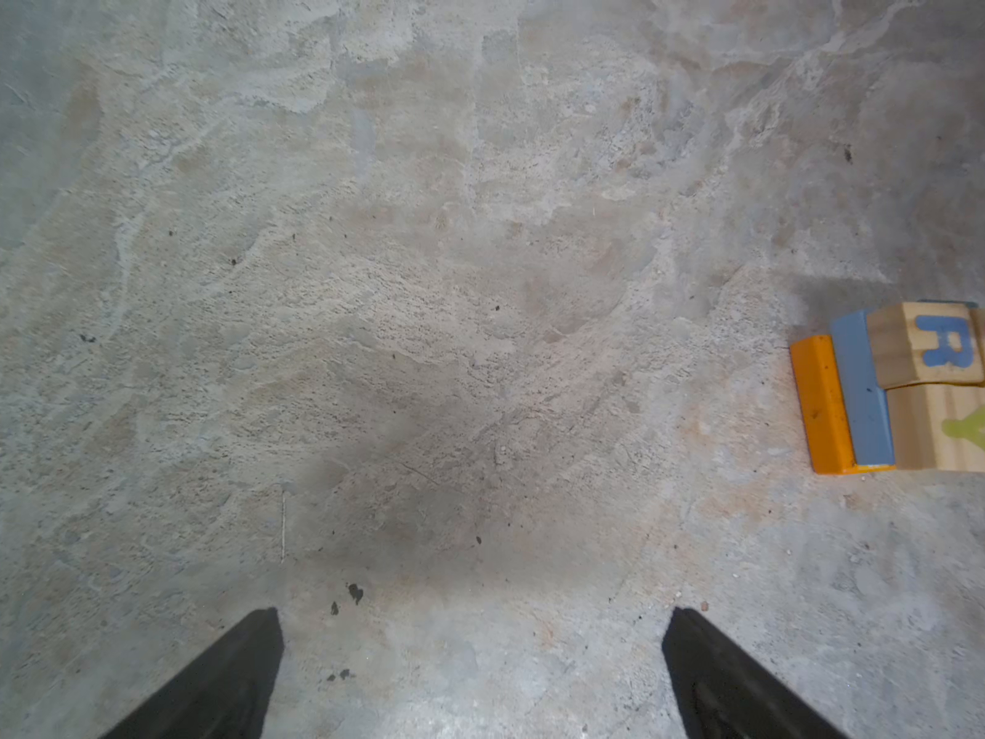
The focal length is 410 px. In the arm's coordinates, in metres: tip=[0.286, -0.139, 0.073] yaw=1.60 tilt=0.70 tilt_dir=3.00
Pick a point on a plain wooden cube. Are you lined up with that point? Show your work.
Plain wooden cube: pixel (922, 334)
Going straight down, the gripper lands at: (444, 575)
Error right in the image ≈ 0.176 m
Error up in the image ≈ 0.083 m
Image right, in the arm's axes = (cos(yaw), sin(yaw)) = (cos(1.60), sin(1.60)) = (-0.029, 1.000)
Image up, in the arm's axes = (-sin(yaw), cos(yaw)) = (-1.000, -0.029)
Move = error right × image right + error up × image up = 0.176 × (-0.029, 1.000) + 0.083 × (-1.000, -0.029) = (-0.088, 0.174) m
Target = tip + move = (0.286, -0.139) + (-0.088, 0.174) = (0.198, 0.035) m
Length of the move = √((-0.088)² + 0.174²) = 0.195 m
Lined up (within 0.02 m)? 0.195 ≥ 0.02, so no
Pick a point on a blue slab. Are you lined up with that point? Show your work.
Blue slab: pixel (865, 401)
Going straight down, the gripper lands at: (444, 575)
Error right in the image ≈ 0.173 m
Error up in the image ≈ 0.063 m
Image right, in the arm's axes = (cos(yaw), sin(yaw)) = (cos(1.60), sin(1.60)) = (-0.029, 1.000)
Image up, in the arm's axes = (-sin(yaw), cos(yaw)) = (-1.000, -0.029)
Move = error right × image right + error up × image up = 0.173 × (-0.029, 1.000) + 0.063 × (-1.000, -0.029) = (-0.068, 0.171) m
Target = tip + move = (0.286, -0.139) + (-0.068, 0.171) = (0.218, 0.032) m
Length of the move = √((-0.068)² + 0.171²) = 0.184 m
Lined up (within 0.02 m)? 0.184 ≥ 0.02, so no
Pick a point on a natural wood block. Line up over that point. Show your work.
Natural wood block: pixel (947, 429)
Going straight down, the gripper lands at: (444, 575)
Error right in the image ≈ 0.180 m
Error up in the image ≈ 0.050 m
Image right, in the arm's axes = (cos(yaw), sin(yaw)) = (cos(1.60), sin(1.60)) = (-0.029, 1.000)
Image up, in the arm's axes = (-sin(yaw), cos(yaw)) = (-1.000, -0.029)
Move = error right × image right + error up × image up = 0.180 × (-0.029, 1.000) + 0.050 × (-1.000, -0.029) = (-0.055, 0.179) m
Target = tip + move = (0.286, -0.139) + (-0.055, 0.179) = (0.231, 0.040) m
Length of the move = √((-0.055)² + 0.179²) = 0.187 m
Lined up already (within 0.02 m)? 0.187 ≥ 0.02, so no
